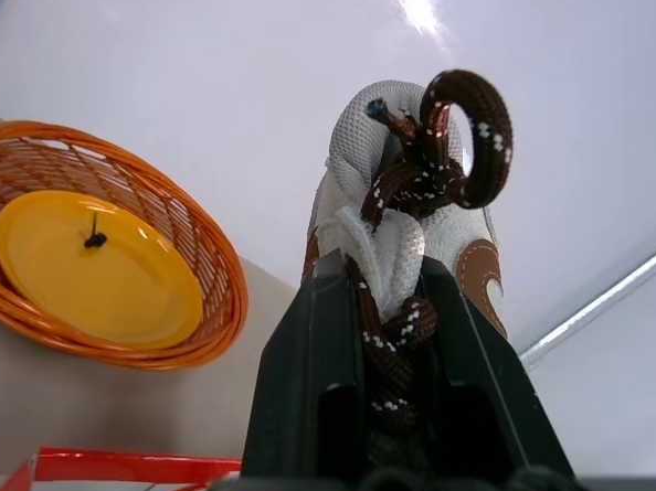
Q1. I'd like the distance from the camera to the single yellow plate at (94, 276). I need it in cm. No need to be exact. Just the number.
A1. 39

Q2. I want to know how far the spot at (32, 244) is from the camera. I need it in cm. No need to be exact. Just the number.
A2. 36

Q3. Quick one: depth of the spot at (374, 212) in cm? No need to be exact. Just the number.
A3. 8

Q4. Any idea how far the single yellow plate at (94, 276) is from the spot at (488, 334) in cm? No need to be exact. Just the number.
A4. 40

Q5. how far away is the spot at (32, 244) from the spot at (332, 329)
I need it in cm. No need to be exact. Just the number.
A5. 38

Q6. does the spot at (332, 329) exceed 12 cm in distance from the camera
A6. no

Q7. Is the spot at (319, 219) in excess of 4.5 cm from the lens?
A7. yes

